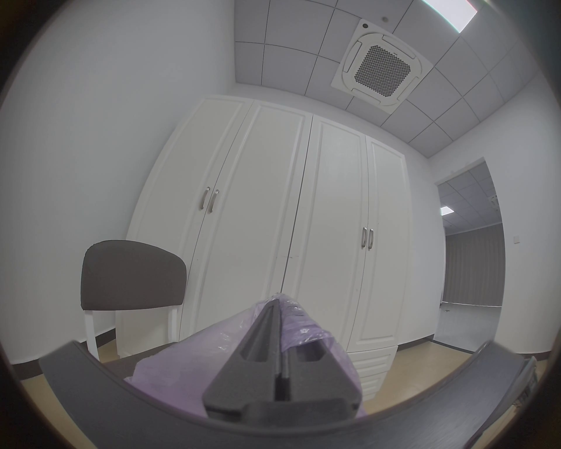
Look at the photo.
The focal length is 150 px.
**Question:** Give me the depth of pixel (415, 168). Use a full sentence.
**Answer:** Looking through the camera, pixel (415, 168) is about 173.1 centimetres away.

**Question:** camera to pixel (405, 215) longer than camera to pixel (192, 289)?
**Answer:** Yes.

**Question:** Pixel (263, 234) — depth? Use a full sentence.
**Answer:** Seen from the camera, pixel (263, 234) lies at a depth of 64.7 centimetres.

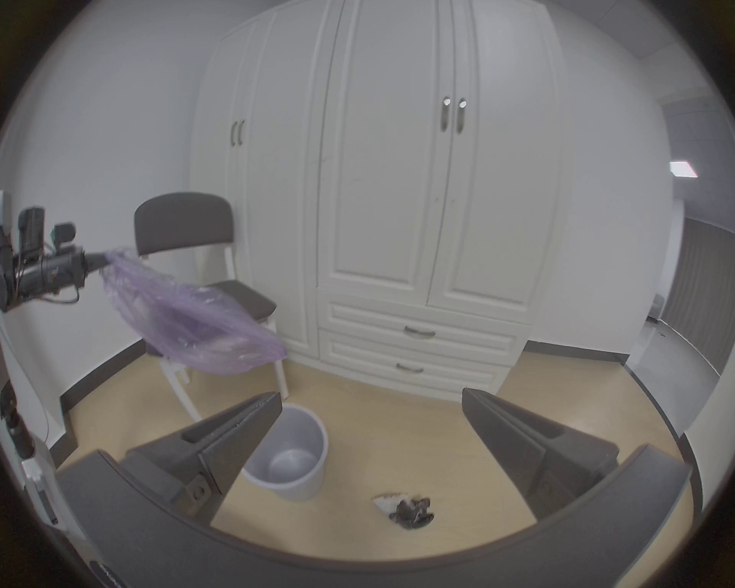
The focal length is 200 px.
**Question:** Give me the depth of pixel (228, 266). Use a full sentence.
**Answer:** Looking through the camera, pixel (228, 266) is about 73.5 centimetres away.

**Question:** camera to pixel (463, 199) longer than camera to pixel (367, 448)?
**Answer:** No.

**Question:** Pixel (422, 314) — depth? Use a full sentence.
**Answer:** Seen from the camera, pixel (422, 314) lies at a depth of 65.9 centimetres.

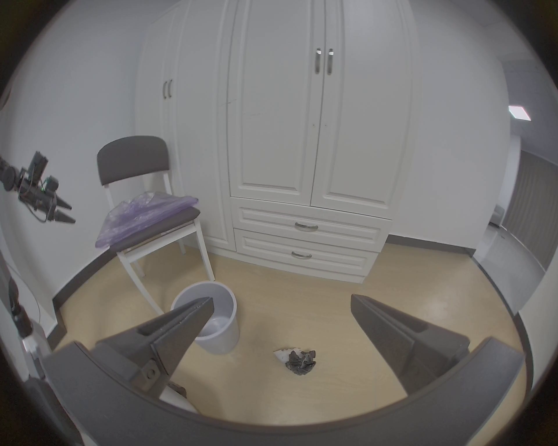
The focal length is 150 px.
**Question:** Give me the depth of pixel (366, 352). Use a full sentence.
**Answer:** Looking through the camera, pixel (366, 352) is about 46.6 centimetres away.

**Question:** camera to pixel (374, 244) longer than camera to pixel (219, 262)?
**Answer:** No.

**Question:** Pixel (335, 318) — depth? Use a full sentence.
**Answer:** Seen from the camera, pixel (335, 318) lies at a depth of 63.3 centimetres.

